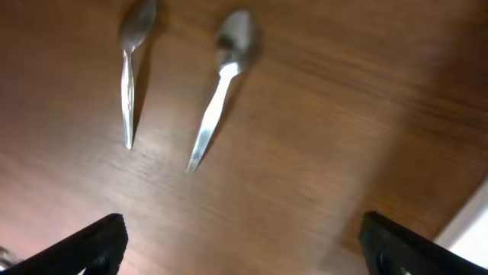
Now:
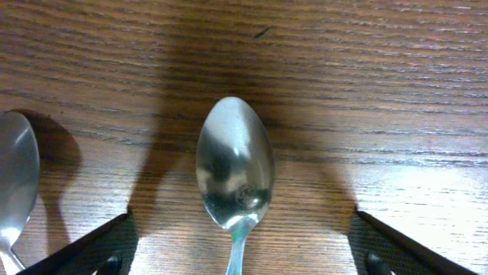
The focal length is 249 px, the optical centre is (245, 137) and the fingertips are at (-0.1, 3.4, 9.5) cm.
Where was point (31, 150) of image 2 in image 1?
[153, 9]
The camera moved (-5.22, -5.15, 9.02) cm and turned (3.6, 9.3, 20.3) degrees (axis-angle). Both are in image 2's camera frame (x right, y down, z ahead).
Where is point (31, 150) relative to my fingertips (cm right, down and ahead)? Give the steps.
In image 1: (153, 9)
Lens distortion: small
With the camera's turn undone = (153, 9) rotated by (-3.6, -9.3, -20.3) degrees = (68, 67)
Disparity in y = 67 - 150 = -83 px
Pixels from centre = 67 - 137 = -70 px
Depth = (focal length · move down - pixels from centre · move ahead) / disparity = (249 · (-5.15) - (-70) · 9.02) / (-83) = (-1282.35 - (-631.4)) / (-83) = -650.95 / (-83) = 7.8 cm
Right of the camera = (x - centre x) · depth / focal length = (31 - 245) · 7.8 / 249 = -6.7 cm
Down from the camera = (y - centre y) · depth / focal length = (150 - 137) · 7.8 / 249 = 0.4 cm
From the fingertips = (right, down, depth) - fingertips = (-6.7, 0.4, 7.8) - (-0.1, 3.4, 9.5) = (-6.6, -3.0, -1.7) cm
Between the fingers? no
